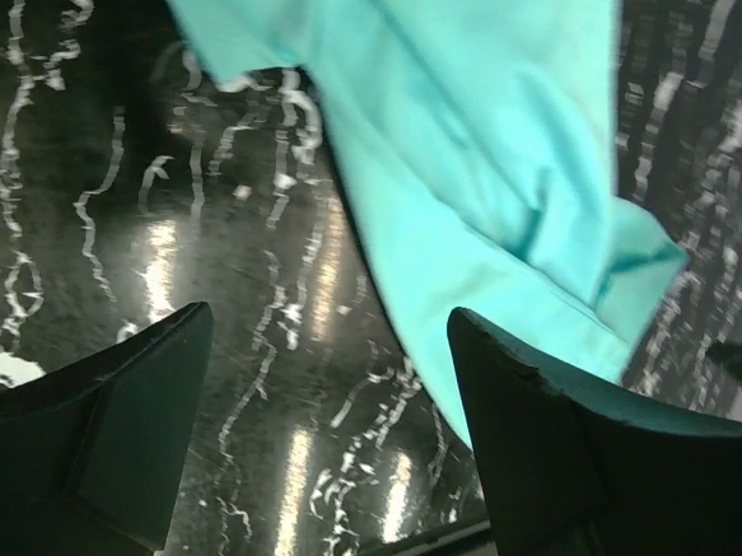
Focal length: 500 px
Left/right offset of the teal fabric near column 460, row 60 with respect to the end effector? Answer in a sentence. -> The off-center distance of the teal fabric near column 460, row 60 from the gripper centerline is 60 millimeters right.
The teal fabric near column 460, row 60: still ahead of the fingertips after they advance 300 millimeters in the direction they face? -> No.
